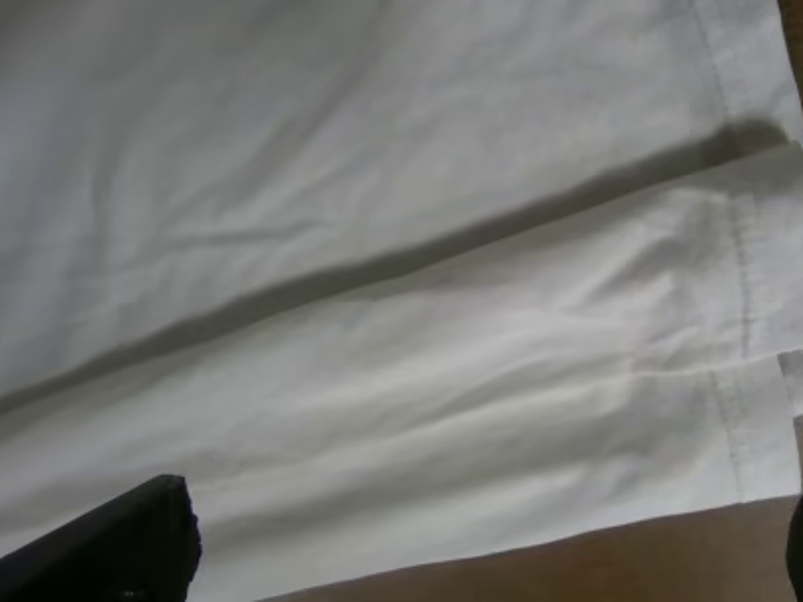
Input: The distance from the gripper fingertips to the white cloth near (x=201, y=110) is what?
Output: The Euclidean distance from the gripper fingertips to the white cloth near (x=201, y=110) is 15.9cm.
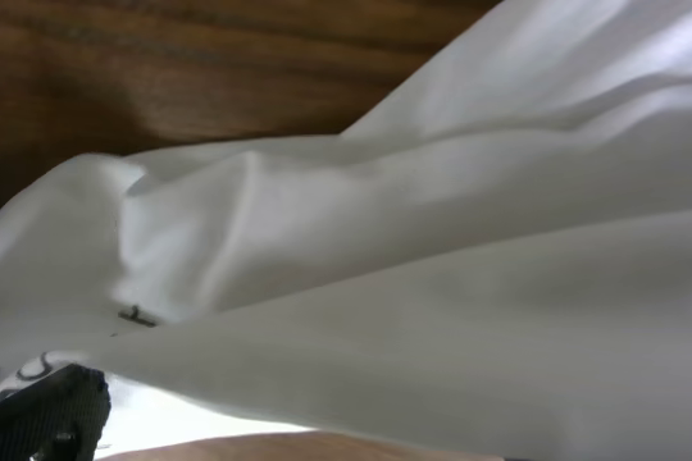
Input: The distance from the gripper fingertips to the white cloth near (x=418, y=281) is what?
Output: The Euclidean distance from the gripper fingertips to the white cloth near (x=418, y=281) is 4.1cm.
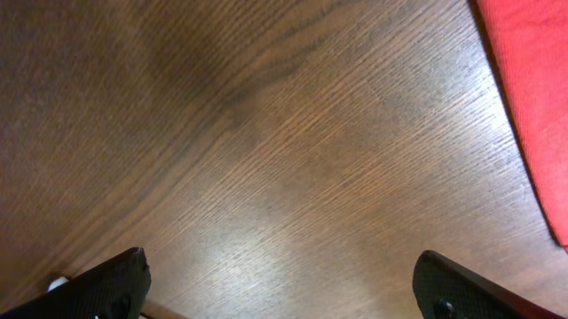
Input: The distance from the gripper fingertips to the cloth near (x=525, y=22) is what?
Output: The Euclidean distance from the gripper fingertips to the cloth near (x=525, y=22) is 14.5cm.
